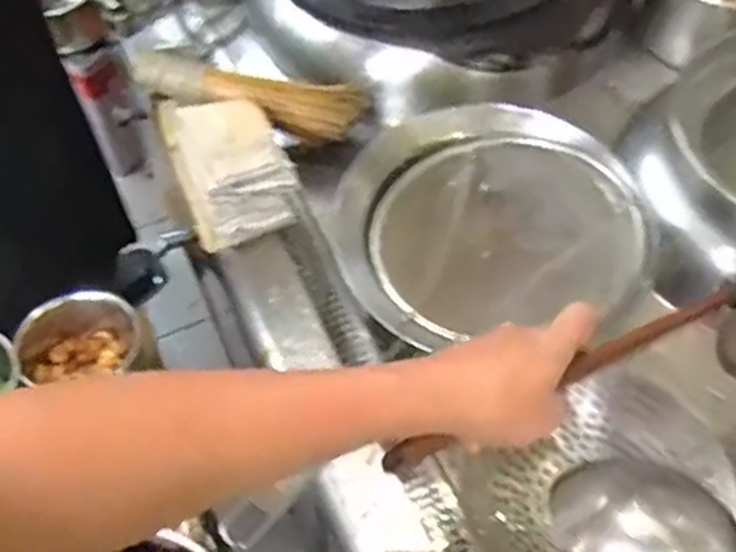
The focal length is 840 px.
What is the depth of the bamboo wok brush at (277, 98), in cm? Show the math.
Edges: (129, 68), (366, 110)
Physical span across the line of sight ≈ 29.7 cm
Span in pixels = √((366 - 129)² + (110 - 68)²) = 241 px
Distance = focal length · physical span / span in pixels = 840 · 29.7 / 241 = 103.5 cm
